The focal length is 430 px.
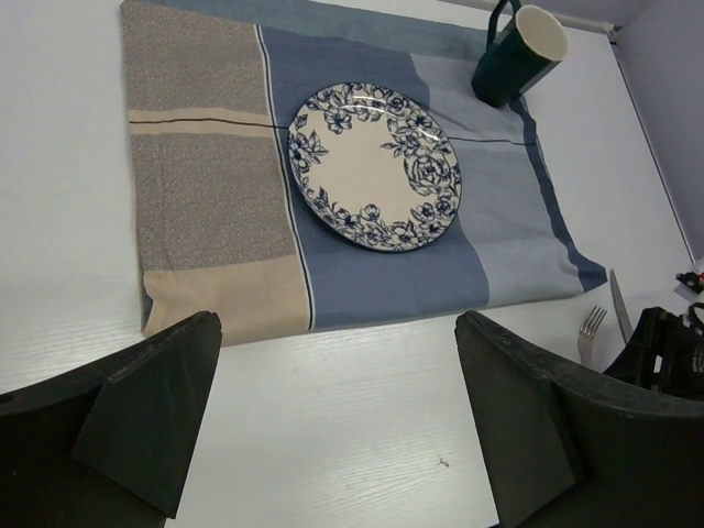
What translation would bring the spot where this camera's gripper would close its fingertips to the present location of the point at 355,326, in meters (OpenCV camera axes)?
(0.007, 0.042, 0.298)

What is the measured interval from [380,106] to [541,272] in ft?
0.933

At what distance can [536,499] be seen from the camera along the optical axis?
0.289 ft

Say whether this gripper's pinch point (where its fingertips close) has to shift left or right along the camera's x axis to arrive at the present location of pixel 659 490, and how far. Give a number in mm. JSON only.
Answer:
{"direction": "right", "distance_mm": 46}

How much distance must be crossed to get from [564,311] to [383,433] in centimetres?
29.8

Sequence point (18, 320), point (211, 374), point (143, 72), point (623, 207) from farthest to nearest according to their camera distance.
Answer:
point (623, 207), point (143, 72), point (18, 320), point (211, 374)

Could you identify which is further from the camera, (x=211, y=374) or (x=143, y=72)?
(x=143, y=72)

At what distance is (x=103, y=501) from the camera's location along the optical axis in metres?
0.082

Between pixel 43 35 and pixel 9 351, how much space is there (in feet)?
1.001

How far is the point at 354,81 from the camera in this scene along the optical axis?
527 mm

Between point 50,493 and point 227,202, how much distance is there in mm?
383

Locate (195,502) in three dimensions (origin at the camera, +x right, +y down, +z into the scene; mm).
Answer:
(-132, 192, 353)

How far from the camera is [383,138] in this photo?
52.1 centimetres

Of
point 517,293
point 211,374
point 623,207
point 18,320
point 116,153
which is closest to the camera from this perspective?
point 211,374

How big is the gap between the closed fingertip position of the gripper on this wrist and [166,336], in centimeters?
5.6

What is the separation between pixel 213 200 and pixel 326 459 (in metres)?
0.271

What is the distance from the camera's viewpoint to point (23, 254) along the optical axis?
359mm

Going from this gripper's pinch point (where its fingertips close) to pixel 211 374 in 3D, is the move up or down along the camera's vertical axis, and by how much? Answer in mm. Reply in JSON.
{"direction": "down", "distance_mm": 19}

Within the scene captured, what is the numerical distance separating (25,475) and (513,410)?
0.305 ft

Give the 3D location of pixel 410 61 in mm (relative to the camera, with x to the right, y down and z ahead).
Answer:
(75, -282, 576)

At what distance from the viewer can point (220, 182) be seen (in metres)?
0.434

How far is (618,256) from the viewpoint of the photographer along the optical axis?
62.4 centimetres

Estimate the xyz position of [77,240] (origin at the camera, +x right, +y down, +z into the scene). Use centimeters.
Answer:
(-24.6, -2.6, 37.7)

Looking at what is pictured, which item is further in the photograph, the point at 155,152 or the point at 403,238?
the point at 403,238

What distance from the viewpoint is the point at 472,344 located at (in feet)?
0.438

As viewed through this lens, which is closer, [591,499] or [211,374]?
[591,499]

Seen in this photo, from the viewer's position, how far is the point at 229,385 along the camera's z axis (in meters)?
0.388
